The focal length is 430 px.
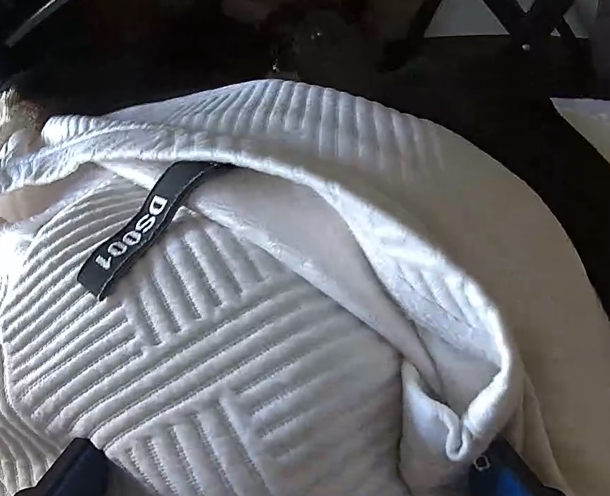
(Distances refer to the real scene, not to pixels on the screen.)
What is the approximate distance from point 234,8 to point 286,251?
64.6 centimetres

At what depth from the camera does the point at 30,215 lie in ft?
0.46

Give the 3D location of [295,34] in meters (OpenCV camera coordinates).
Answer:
(-0.011, -0.315, 0.583)

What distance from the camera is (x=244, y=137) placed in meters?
0.12

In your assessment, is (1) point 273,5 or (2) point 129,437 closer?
(2) point 129,437

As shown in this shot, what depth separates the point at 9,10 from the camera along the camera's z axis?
35.6cm

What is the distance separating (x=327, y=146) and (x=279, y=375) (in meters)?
0.06

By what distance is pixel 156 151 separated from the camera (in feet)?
0.39

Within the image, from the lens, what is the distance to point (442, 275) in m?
0.09

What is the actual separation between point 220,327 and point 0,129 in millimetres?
219

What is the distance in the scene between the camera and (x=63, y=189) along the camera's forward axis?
0.14 m

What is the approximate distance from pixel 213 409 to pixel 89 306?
4.5 cm

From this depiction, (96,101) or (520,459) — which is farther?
(96,101)

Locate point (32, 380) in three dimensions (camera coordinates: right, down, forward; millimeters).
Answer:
(-73, 33, 95)

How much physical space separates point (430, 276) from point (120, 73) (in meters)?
0.25

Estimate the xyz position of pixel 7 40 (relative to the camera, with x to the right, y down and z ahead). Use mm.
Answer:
(-325, -247, 359)

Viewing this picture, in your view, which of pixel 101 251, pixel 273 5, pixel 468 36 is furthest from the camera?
pixel 468 36

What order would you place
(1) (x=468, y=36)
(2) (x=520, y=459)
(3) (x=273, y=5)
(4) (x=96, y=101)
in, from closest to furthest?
(2) (x=520, y=459) → (4) (x=96, y=101) → (3) (x=273, y=5) → (1) (x=468, y=36)

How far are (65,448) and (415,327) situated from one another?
0.09 meters

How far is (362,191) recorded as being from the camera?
96mm

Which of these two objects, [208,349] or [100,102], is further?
[100,102]

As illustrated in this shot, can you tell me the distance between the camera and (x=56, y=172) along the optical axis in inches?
5.29

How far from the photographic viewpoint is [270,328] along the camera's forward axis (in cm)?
9.2
